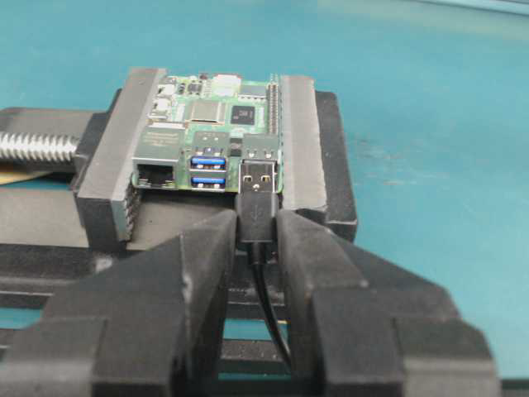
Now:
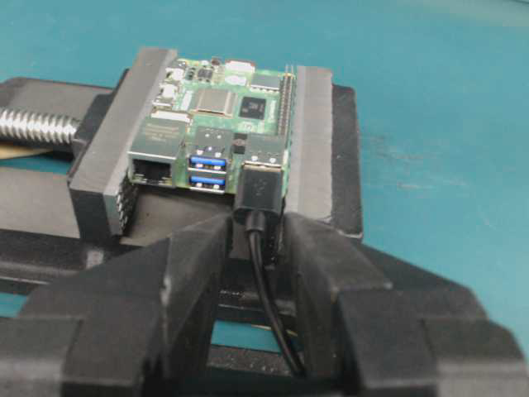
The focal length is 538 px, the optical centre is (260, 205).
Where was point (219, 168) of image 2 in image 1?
[219, 167]
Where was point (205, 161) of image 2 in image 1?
[205, 161]
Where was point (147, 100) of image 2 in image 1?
[143, 114]
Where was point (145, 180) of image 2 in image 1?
[149, 185]
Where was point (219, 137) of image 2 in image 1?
[216, 139]
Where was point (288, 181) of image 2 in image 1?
[283, 177]
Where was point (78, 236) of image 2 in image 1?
[86, 244]
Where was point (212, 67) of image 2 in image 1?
[201, 81]
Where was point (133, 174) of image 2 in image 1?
[137, 180]
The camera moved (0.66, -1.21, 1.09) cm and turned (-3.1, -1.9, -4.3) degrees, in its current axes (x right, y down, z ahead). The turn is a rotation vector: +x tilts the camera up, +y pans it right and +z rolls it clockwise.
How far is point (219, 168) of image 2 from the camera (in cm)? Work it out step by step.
Match in image 1: (219, 167)
Lens distortion: small
With the camera's turn undone = (219, 167) rotated by (3.1, 1.9, 4.3) degrees = (241, 135)
Disparity in y = 135 - 168 = -33 px
Pixels from centre = 135 - 205 = -70 px
Depth = (focal length * move down - pixels from centre * move ahead) / disparity = (538 * (-1.21) - (-70) * 1.09) / (-33) = (-650.98 - (-76.3)) / (-33) = -574.68 / (-33) = 17.4 cm
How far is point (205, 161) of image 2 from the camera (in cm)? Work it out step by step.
Match in image 1: (205, 161)
Lens distortion: small
With the camera's turn undone = (205, 161) rotated by (3.1, 1.9, 4.3) degrees = (227, 128)
Disparity in y = 128 - 161 = -33 px
Pixels from centre = 128 - 205 = -77 px
Depth = (focal length * move down - pixels from centre * move ahead) / disparity = (538 * (-1.21) - (-77) * 1.09) / (-33) = (-650.98 - (-83.93)) / (-33) = -567.05 / (-33) = 17.2 cm
